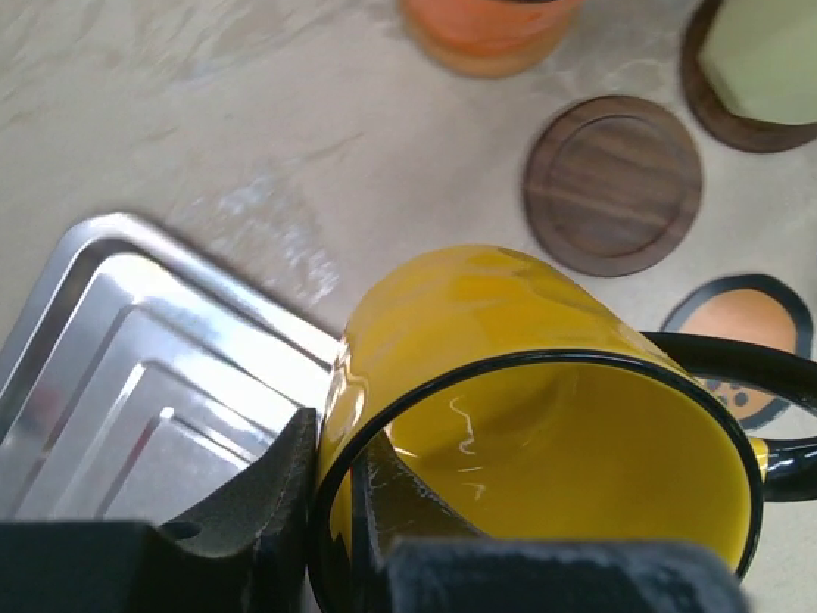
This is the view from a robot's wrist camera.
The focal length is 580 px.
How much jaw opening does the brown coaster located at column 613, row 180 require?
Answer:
3.5 inches.
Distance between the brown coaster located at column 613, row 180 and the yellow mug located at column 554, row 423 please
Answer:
6.8 inches.
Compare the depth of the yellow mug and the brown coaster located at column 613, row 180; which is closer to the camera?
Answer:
The yellow mug.
